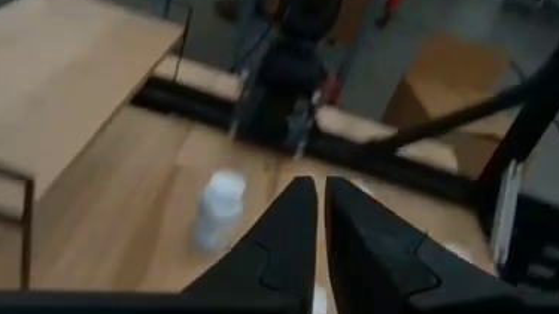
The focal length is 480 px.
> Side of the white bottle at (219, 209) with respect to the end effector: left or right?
left
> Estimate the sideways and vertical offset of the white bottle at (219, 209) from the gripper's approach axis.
7.8 centimeters left, then 21.4 centimeters down
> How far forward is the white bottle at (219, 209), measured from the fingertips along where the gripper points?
approximately 36.0 centimeters
